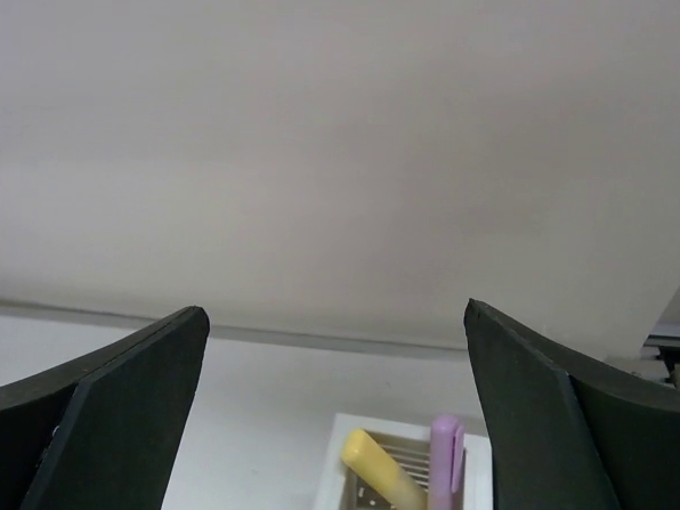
Q: Would swinging the camera left bring the purple highlighter at (446,429) closer to the middle of the image?
1: no 2: yes
A: 1
Q: If the arm jogs its gripper a bit to the left in the camera image, does that move it toward or away from the purple highlighter at (446,429)?
1: away from 2: toward
A: 1
